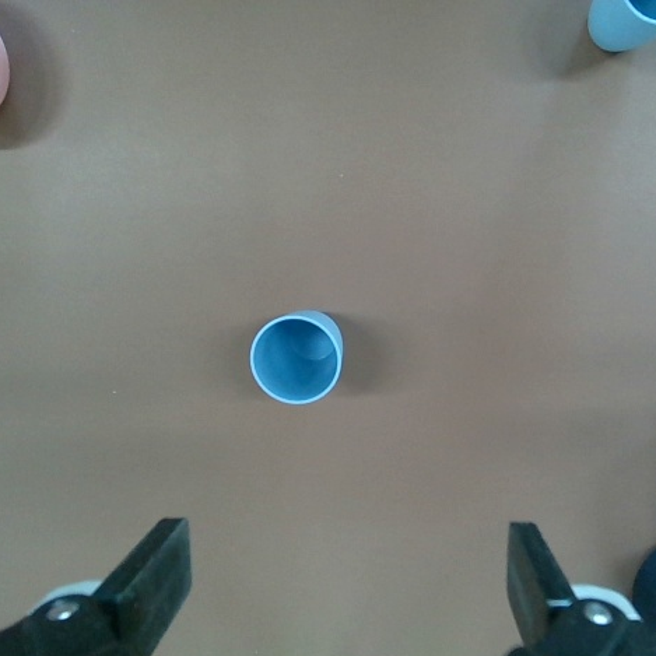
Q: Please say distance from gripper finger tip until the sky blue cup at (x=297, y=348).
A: ~41.3 cm
